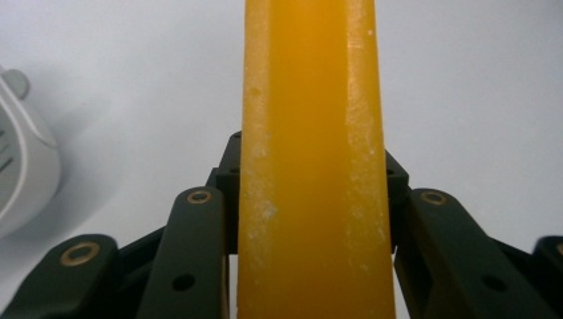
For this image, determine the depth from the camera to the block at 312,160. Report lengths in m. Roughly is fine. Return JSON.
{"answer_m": 0.07}

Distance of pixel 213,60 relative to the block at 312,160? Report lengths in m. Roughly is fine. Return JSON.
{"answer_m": 0.18}

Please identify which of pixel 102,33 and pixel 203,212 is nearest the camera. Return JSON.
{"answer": "pixel 203,212"}

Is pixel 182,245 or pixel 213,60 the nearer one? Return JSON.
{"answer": "pixel 182,245"}

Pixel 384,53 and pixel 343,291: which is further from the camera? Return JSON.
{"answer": "pixel 384,53"}

